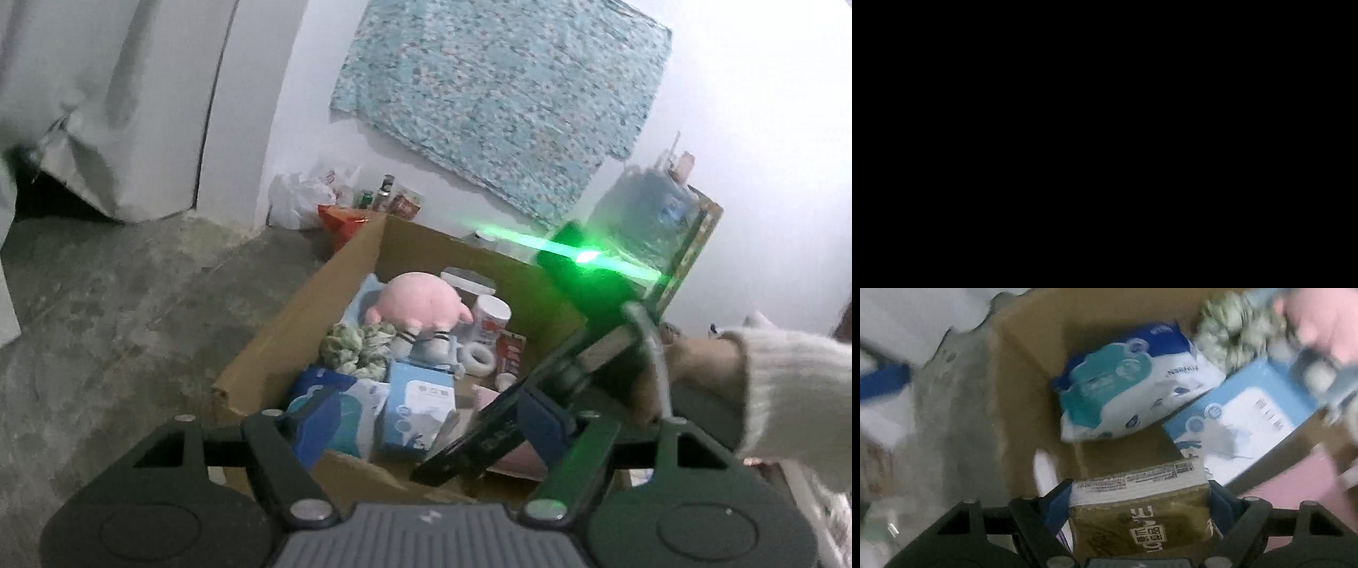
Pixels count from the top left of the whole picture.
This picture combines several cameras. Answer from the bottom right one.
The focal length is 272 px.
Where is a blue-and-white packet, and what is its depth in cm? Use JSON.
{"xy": [1131, 380], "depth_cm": 23.5}
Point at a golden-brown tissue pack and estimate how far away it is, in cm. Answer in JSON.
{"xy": [1141, 516], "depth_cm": 11.5}
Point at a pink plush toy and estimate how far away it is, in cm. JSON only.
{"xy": [1340, 321], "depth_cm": 18.2}
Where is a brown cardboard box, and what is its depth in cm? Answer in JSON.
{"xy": [1028, 352], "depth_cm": 23.5}
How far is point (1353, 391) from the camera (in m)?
0.209
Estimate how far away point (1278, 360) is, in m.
0.236
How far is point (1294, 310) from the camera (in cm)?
21.2
